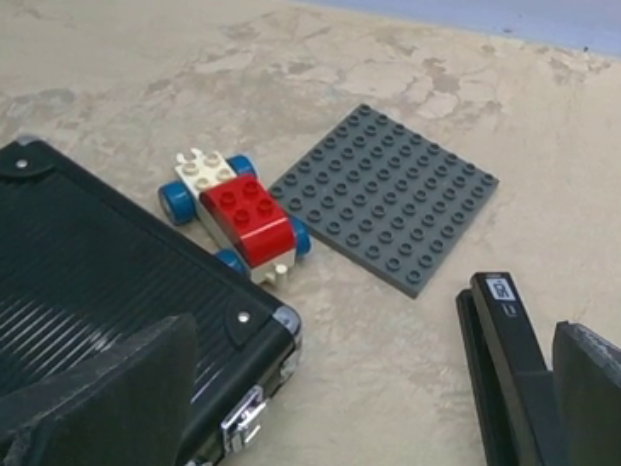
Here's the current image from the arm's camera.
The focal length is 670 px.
Could you figure out which of pixel 293,114 and pixel 4,371 is farther away? pixel 293,114
How much farther off is pixel 584,228 than pixel 572,429? 35.4 cm
Seen from the camera, which is farther off, pixel 608,46 or pixel 288,143? pixel 608,46
Distance, pixel 572,429 to pixel 584,228? 38.9 cm
Is pixel 155,264 in excess of 78 cm from the lens? Write 1 for yes and 0 for no. 0
